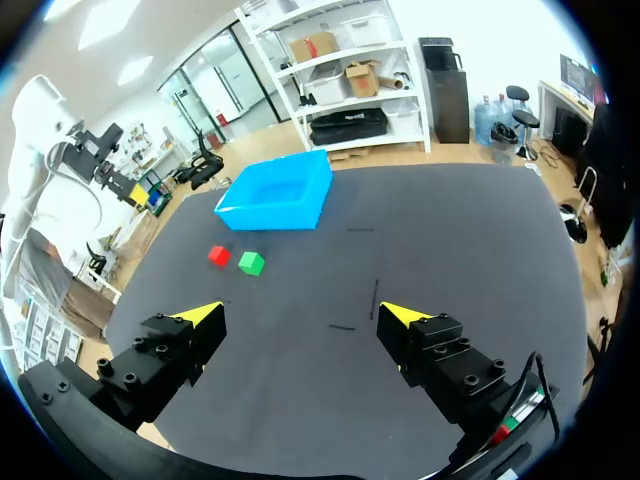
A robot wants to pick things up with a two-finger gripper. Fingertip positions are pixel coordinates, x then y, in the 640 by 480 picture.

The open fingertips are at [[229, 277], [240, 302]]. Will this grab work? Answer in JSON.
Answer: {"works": false, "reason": "misses"}

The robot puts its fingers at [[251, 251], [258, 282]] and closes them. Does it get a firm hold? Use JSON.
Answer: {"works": true}

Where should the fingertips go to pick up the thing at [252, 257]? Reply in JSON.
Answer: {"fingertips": [[245, 284], [264, 250]]}

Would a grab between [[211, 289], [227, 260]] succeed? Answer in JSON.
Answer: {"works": false, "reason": "finger_hits_object"}

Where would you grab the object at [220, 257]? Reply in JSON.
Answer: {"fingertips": [[213, 267], [230, 247]]}

